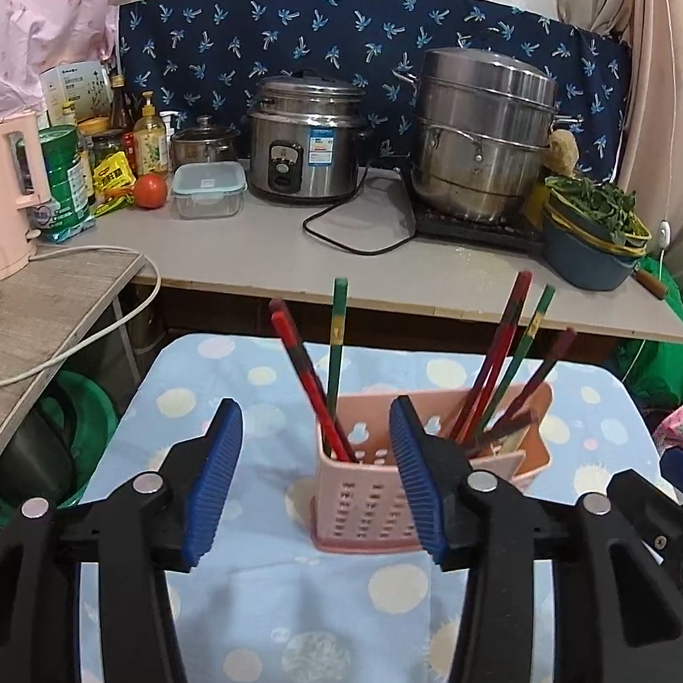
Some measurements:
### What's the depth to the pink perforated utensil holder?
25.6 cm.

### Can you tell me whether the blue spotted cloth or the counter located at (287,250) is closer to the camera?
The blue spotted cloth.

### Ignore everything else; how wide is the rice cooker?
22.7 cm.

